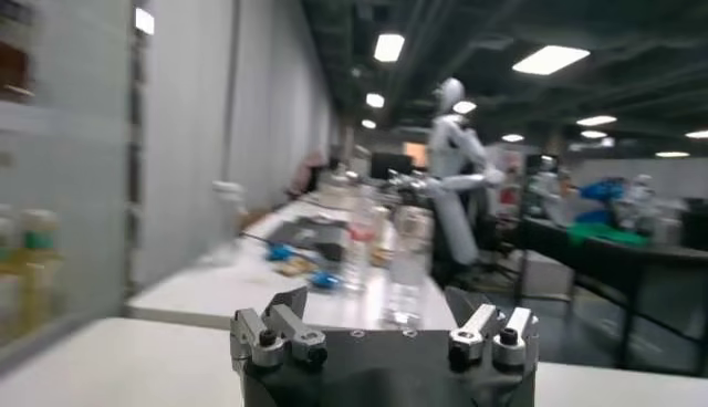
Operator: Estimate the distance that separates the surface at (279, 192) and the surface at (545, 271). Roughly is fine.
Robot: Somewhere around 3.3 metres.
Operator: In this image, which is closer: the surface at (401, 122) or the surface at (279, 192)?
Robot: The surface at (279, 192) sits closer.
Operator: What is the distance between the surface at (145, 314) and the surface at (269, 90), measured point to point? Roughly is fine.
Robot: 3.7 metres
